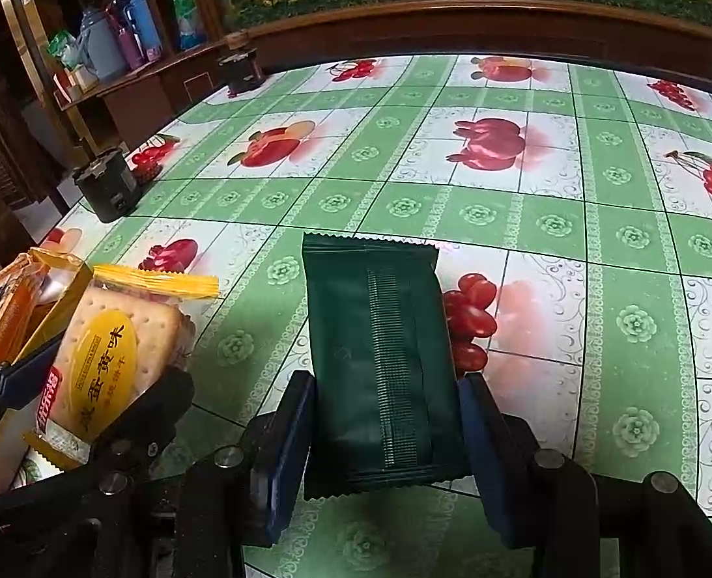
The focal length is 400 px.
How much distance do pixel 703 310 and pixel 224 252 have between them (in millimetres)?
304

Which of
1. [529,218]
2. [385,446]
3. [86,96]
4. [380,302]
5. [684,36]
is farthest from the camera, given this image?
[86,96]

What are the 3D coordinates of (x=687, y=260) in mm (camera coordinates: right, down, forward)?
(195, -15, 176)

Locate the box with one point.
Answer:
[58,297]

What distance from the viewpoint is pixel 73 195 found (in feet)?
8.160

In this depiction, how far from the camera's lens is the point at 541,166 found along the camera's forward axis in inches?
10.30

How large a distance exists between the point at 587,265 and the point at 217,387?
0.690ft

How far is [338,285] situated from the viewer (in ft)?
0.452

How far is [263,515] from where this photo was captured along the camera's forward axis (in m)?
0.068

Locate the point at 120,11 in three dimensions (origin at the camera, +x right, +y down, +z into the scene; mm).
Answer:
(-1047, -1171, 1182)

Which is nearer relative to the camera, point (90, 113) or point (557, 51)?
point (557, 51)

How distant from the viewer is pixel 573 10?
74.8cm

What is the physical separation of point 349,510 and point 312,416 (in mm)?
61

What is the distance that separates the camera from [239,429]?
17.7 cm

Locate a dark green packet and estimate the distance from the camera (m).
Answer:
[371,349], 0.125 m

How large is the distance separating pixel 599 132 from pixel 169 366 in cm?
35.3

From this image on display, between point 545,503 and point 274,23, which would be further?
point 274,23

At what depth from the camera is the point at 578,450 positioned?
0.443 feet

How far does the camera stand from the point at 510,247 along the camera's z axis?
0.215m
